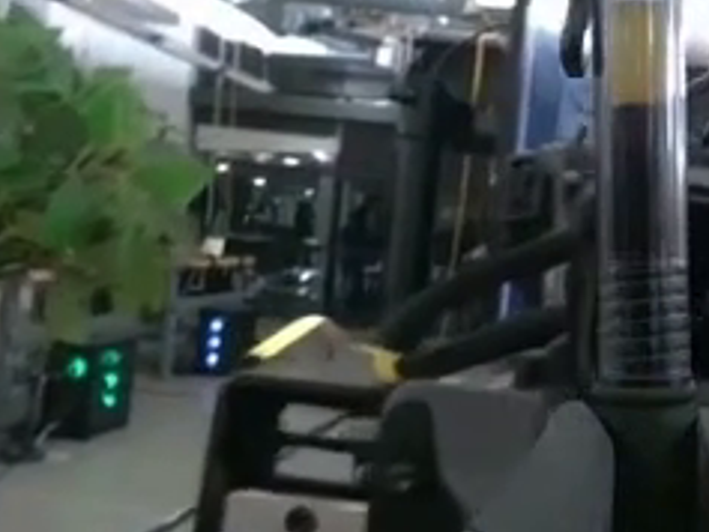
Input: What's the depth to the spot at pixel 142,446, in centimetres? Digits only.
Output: 497.3
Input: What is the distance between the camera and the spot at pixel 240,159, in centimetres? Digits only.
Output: 582.7
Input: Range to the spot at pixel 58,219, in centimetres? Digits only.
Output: 53.1
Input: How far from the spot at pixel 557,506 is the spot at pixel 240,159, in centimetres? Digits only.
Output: 581.8
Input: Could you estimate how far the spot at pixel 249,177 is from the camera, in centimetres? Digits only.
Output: 582.7
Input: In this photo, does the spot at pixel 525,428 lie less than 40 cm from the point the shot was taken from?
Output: Yes
